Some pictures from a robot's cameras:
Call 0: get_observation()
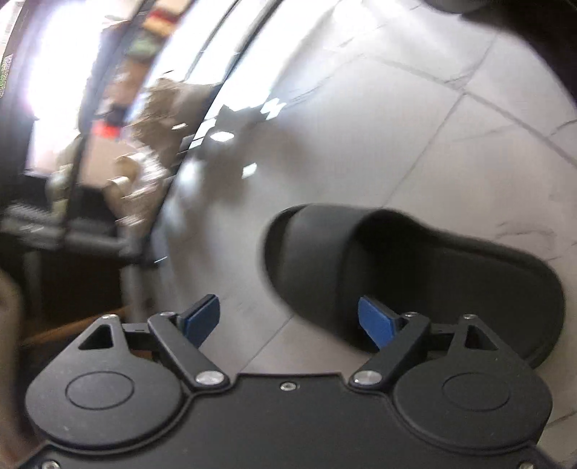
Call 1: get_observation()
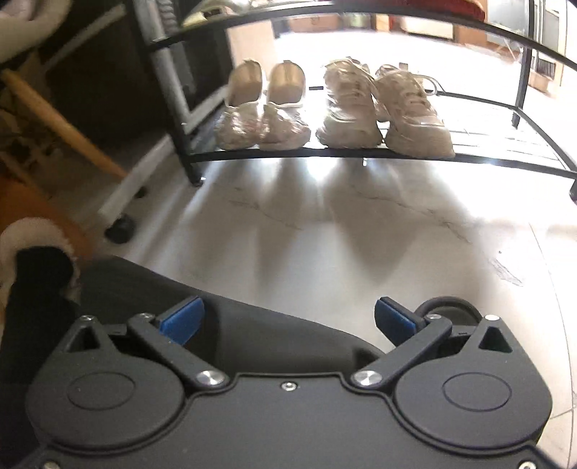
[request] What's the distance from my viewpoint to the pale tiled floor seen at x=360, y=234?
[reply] 12.8 inches
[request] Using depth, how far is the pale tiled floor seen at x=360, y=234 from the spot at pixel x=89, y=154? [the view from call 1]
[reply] 18.2 inches
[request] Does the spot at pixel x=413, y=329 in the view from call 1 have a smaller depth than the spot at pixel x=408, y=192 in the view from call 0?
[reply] yep
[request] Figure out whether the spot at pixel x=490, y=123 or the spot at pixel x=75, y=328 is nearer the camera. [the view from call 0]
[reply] the spot at pixel x=490, y=123
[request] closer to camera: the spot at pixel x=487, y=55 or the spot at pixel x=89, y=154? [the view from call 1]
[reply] the spot at pixel x=89, y=154
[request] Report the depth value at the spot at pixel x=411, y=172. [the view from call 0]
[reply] 8.9 inches
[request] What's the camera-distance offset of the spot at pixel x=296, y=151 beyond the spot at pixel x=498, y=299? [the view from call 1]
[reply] 5.4 inches
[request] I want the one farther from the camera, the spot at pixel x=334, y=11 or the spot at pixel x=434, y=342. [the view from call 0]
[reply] the spot at pixel x=334, y=11
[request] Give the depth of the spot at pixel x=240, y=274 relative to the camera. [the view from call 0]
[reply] 16.0 inches
